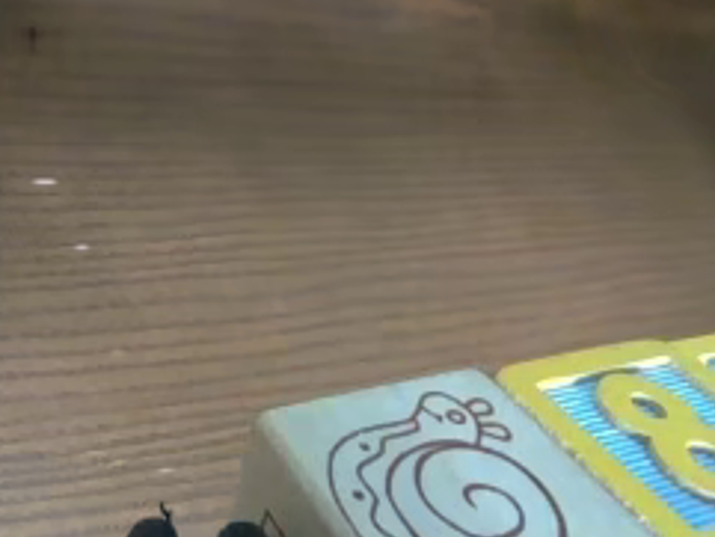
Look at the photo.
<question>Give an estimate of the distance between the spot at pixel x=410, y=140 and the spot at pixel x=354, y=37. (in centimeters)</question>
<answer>They're about 4 cm apart.</answer>
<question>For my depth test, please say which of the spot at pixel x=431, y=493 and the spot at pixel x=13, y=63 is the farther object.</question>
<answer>The spot at pixel x=13, y=63 sits farther back.</answer>
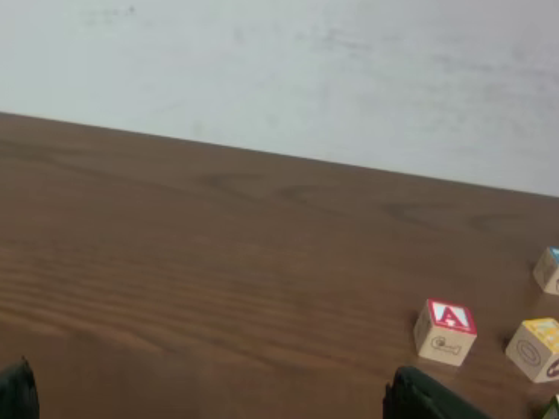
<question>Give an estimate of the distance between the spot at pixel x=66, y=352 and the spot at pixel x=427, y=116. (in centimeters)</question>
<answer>They're about 47 cm apart.</answer>
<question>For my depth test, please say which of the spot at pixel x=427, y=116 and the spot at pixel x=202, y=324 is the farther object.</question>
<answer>The spot at pixel x=427, y=116 sits farther back.</answer>
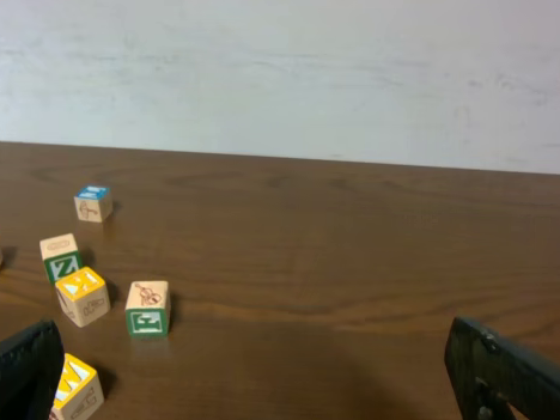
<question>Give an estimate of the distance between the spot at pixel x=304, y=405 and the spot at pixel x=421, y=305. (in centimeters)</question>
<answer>They're about 15 cm apart.</answer>
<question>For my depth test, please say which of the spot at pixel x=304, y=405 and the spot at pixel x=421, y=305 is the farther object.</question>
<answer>The spot at pixel x=421, y=305 sits farther back.</answer>
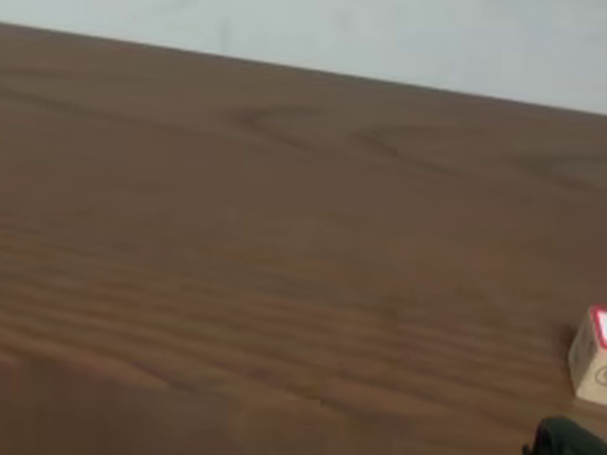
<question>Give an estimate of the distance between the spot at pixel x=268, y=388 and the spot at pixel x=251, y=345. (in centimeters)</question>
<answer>They're about 3 cm apart.</answer>
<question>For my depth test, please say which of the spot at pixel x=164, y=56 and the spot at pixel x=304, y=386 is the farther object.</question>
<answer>The spot at pixel x=164, y=56 sits farther back.</answer>
